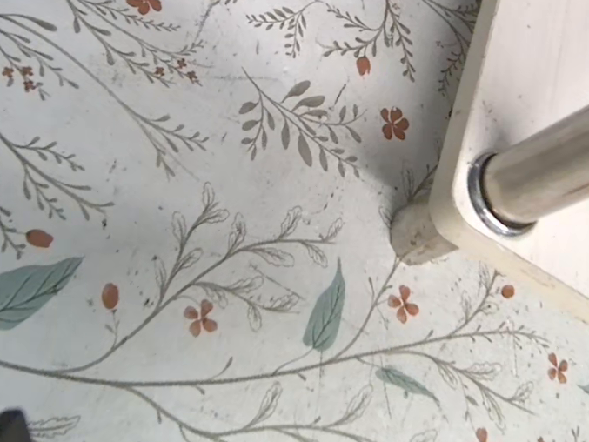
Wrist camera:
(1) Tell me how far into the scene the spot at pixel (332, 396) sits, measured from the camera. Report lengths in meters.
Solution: 0.239 m.
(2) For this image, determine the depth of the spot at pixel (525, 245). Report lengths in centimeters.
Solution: 20.8 cm.
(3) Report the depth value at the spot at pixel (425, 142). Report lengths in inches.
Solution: 11.2 in.
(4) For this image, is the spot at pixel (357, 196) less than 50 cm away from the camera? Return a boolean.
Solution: True
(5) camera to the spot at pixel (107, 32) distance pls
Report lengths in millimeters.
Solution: 238 mm.
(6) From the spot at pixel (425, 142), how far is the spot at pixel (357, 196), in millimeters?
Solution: 50 mm.
